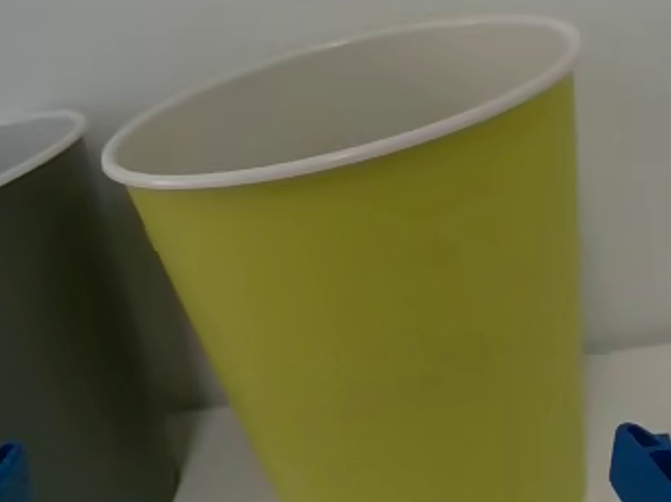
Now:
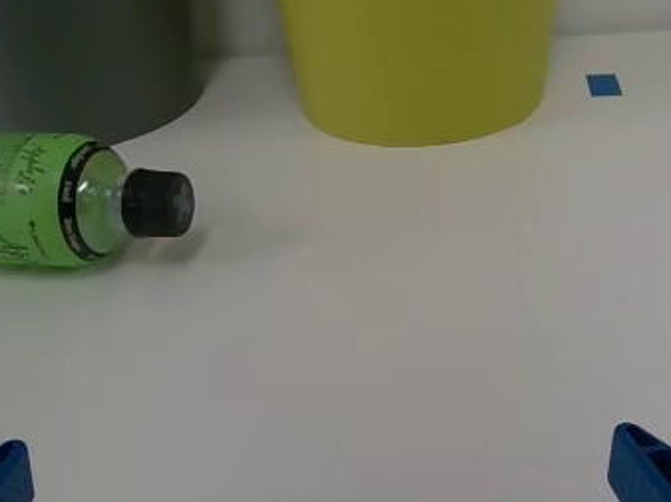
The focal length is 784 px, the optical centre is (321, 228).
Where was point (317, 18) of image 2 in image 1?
[290, 475]
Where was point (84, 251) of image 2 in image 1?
out of view
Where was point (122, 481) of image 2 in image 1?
out of view
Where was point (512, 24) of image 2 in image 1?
[532, 461]
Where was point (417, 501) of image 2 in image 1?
out of view
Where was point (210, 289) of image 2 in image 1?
out of view
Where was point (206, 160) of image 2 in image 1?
out of view
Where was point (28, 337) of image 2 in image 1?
out of view
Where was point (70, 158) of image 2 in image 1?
out of view
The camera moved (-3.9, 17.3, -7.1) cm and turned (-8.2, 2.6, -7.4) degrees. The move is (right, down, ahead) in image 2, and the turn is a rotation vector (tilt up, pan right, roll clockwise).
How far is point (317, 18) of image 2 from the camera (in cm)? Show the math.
In image 1: (290, 475)
Lens distortion: small
Without the rotation = (290, 475) rotated by (8.2, -2.6, 7.4) degrees = (232, 349)
Shift in y = 349 - 18 = 331 px
Pixels from centre = 349 - 228 = 121 px
Depth = (focal length * move down - pixels from centre * move ahead) / shift = (784 * 17.3 - 121 * (-7.1)) / 331 = (13563.2 - (-859.1)) / 331 = 14422.3 / 331 = 43.6 cm
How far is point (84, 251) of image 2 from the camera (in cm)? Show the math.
In image 1: out of view, so can't triangulate
Depth by eye: about 35.8 cm
